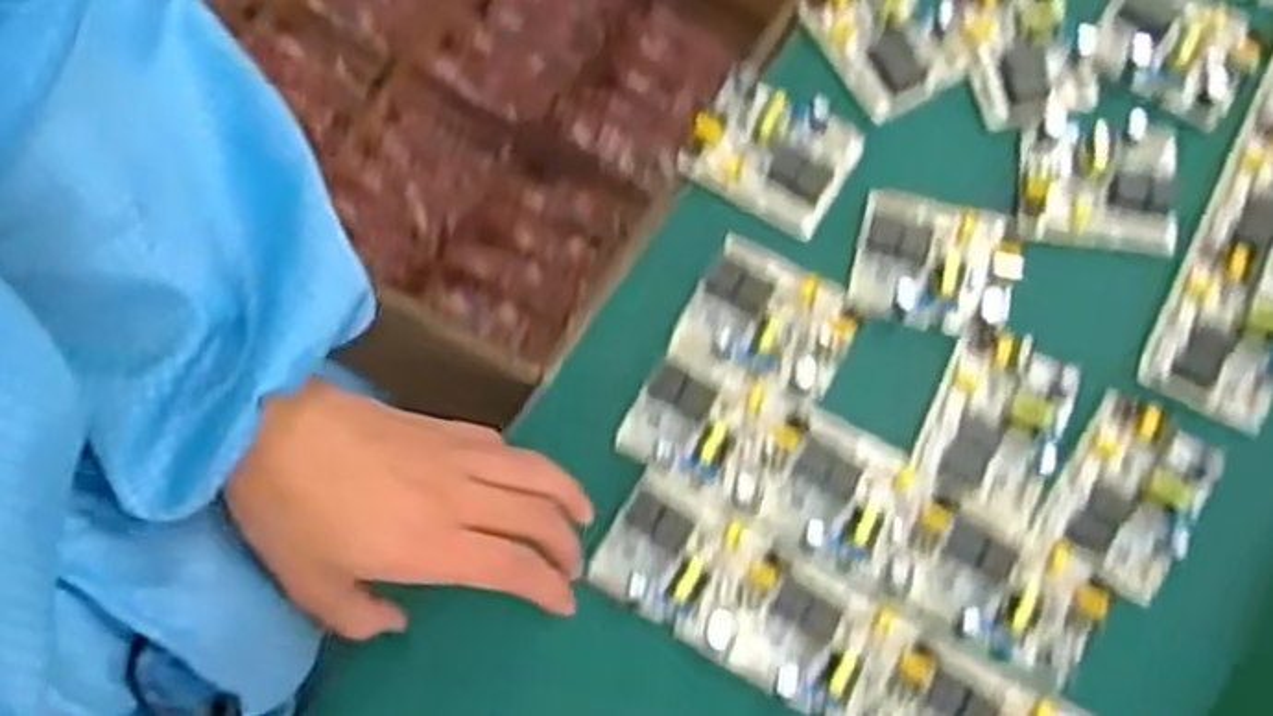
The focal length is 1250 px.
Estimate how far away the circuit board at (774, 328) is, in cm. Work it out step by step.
Edges: (693, 291), (843, 360)
Real size ≈ 8.2 cm
Apparent size = √((843 - 693)² + (360 - 291)²) = 165 px
Depth = focal length × real size / apparent size = 1250 × 8.2 / 165 = 62.1 cm
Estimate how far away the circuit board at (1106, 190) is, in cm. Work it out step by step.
Edges: (1017, 181), (1176, 181)
Real size ≈ 8.1 cm
Apparent size = 1176 - 1017 = 159 px
Depth = focal length × real size / apparent size = 1250 × 8.1 / 159 = 63.7 cm
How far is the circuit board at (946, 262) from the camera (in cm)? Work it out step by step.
Edges: (857, 241), (1021, 278)
Real size ≈ 8.6 cm
Apparent size = √((1021 - 857)² + (278 - 241)²) = 168 px
Depth = focal length × real size / apparent size = 1250 × 8.6 / 168 = 64.0 cm
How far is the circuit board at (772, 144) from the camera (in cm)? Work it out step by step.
Edges: (697, 112), (839, 192)
Real size ≈ 8.5 cm
Apparent size = √((839 - 697)² + (192 - 112)²) = 163 px
Depth = focal length × real size / apparent size = 1250 × 8.5 / 163 = 65.2 cm
